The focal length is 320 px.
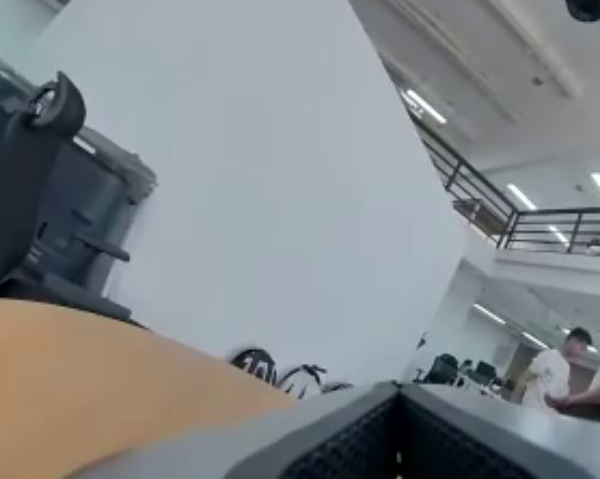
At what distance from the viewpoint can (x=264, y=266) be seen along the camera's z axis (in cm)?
250.0

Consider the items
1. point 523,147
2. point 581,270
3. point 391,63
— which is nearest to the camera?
point 581,270

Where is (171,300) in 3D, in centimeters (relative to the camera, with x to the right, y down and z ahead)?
(-93.2, 43.9, 239.5)

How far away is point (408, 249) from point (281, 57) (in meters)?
1.953

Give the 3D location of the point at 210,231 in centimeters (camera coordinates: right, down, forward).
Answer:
(-65.1, -5.2, 243.5)

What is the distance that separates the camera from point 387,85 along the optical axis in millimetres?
2664

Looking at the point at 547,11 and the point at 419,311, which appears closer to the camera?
the point at 419,311

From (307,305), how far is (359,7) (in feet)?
22.305

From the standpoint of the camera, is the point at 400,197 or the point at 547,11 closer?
the point at 400,197

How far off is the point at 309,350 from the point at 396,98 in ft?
7.524

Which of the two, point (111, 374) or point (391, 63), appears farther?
point (391, 63)

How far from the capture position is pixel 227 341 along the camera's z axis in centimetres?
245.6

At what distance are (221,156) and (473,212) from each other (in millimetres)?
4314

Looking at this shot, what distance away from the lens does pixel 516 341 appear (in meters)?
6.521

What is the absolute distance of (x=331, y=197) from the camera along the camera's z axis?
2578mm

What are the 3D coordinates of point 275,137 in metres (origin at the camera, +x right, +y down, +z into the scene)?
(-0.210, -0.785, 2.503)

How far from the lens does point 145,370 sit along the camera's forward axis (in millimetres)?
696

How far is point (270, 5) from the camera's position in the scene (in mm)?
2487

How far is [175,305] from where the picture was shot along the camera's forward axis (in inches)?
94.47

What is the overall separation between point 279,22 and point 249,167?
1.285 meters

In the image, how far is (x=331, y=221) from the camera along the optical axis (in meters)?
2.584

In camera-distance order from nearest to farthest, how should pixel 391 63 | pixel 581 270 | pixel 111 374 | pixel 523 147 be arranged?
pixel 111 374, pixel 581 270, pixel 523 147, pixel 391 63

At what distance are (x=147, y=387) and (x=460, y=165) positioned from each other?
5.054 m
